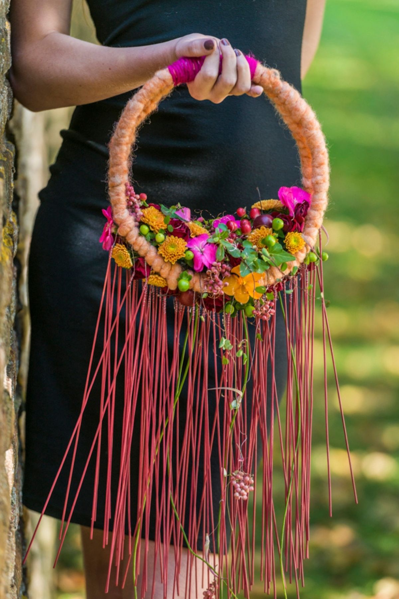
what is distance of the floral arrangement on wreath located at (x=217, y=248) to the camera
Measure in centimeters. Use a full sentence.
The distance from the camera to the floral arrangement on wreath located at (x=217, y=248) is 118.2 cm.
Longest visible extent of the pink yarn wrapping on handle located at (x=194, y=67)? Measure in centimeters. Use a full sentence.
The true length of the pink yarn wrapping on handle located at (x=194, y=67), not its pixel size, is 10.1 cm.
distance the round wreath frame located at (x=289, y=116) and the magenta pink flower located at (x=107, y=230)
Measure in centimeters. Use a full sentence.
The real-world distance between the round wreath frame located at (x=289, y=116) and the magenta pink flower located at (x=107, y=230) is approximately 26.2 cm.
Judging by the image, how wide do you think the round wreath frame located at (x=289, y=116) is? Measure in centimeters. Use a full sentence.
In reality, the round wreath frame located at (x=289, y=116) is 26.5 cm wide.
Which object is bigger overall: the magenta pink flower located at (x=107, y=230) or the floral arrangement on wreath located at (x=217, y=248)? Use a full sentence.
If the magenta pink flower located at (x=107, y=230) and the floral arrangement on wreath located at (x=217, y=248) were placed side by side, the bigger would be the floral arrangement on wreath.
